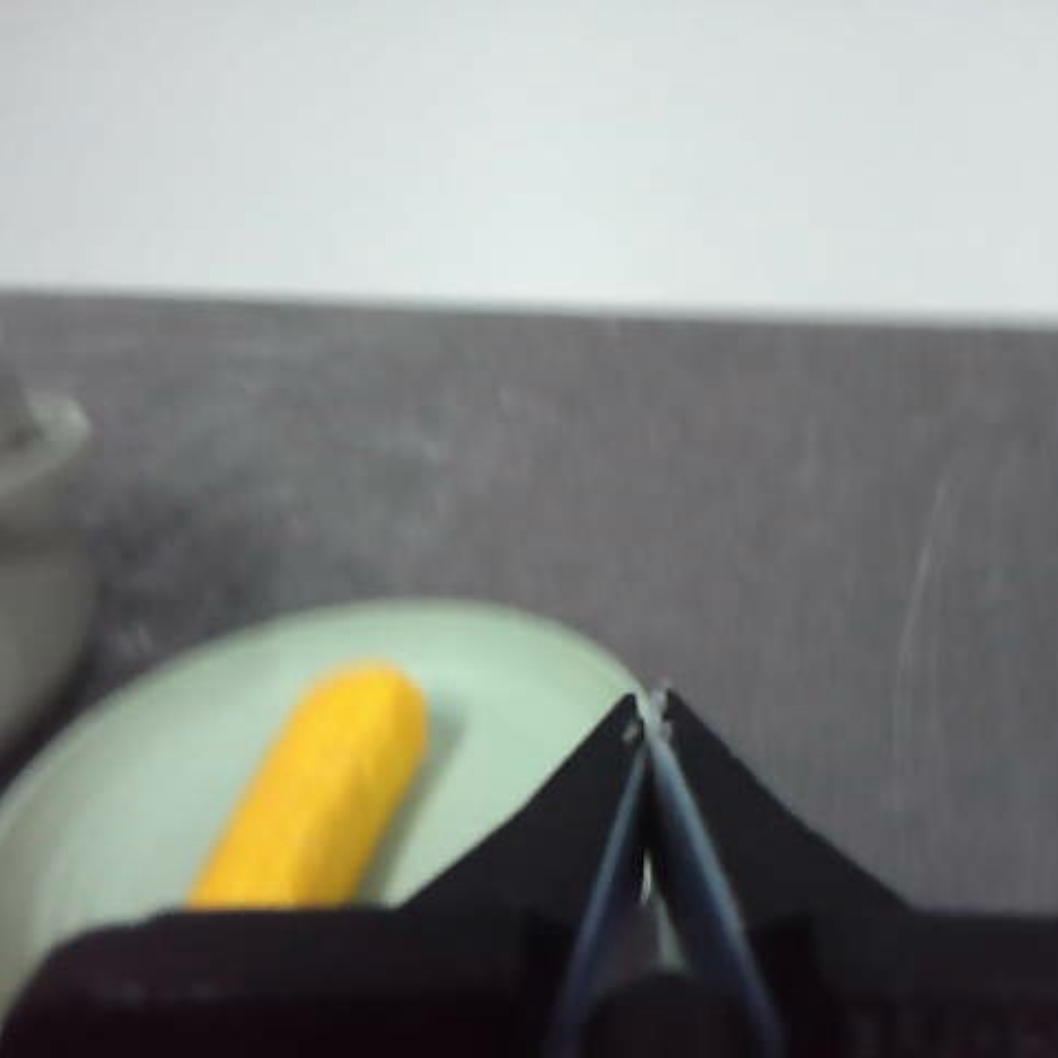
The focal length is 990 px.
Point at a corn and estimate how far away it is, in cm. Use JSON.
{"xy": [303, 836], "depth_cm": 27.1}
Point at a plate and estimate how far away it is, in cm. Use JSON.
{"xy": [100, 836], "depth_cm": 31.4}
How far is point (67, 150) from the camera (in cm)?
82.9
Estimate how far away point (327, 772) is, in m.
0.29
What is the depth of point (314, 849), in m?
0.27
